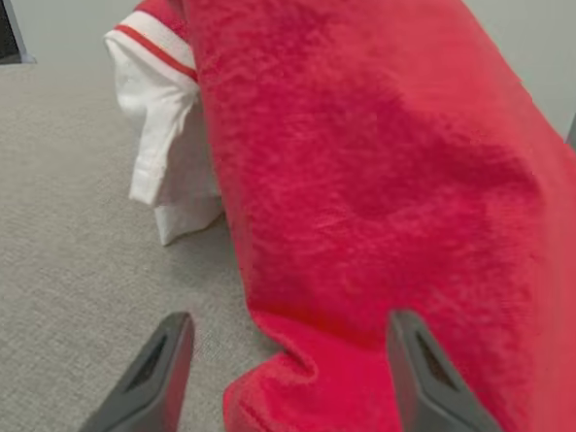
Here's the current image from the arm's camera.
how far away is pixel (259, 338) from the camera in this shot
181 millimetres
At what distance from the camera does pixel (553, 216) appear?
131 millimetres
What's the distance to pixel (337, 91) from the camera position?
142 millimetres
